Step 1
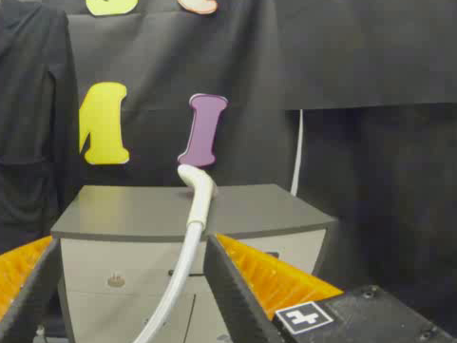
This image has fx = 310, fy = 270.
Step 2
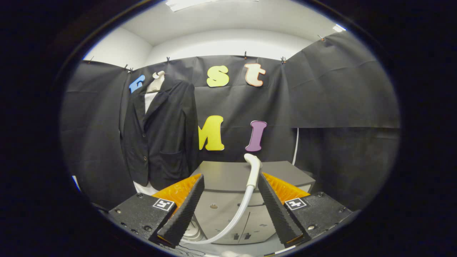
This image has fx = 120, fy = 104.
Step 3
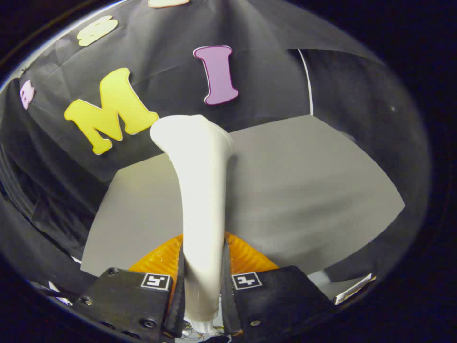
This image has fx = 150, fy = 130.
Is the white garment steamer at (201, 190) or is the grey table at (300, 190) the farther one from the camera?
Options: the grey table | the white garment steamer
the grey table
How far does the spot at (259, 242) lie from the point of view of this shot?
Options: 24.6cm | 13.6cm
13.6cm
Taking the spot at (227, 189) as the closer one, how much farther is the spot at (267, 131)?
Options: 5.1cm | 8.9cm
8.9cm
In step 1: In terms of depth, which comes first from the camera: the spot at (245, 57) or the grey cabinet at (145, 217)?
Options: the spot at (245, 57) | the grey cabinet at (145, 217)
the grey cabinet at (145, 217)
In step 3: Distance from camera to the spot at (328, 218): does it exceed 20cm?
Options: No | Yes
No
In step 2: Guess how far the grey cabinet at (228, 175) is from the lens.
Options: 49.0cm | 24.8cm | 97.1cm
49.0cm
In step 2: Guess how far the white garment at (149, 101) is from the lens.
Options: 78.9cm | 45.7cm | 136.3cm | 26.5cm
45.7cm
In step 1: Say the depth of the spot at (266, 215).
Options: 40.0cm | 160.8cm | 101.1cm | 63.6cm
63.6cm
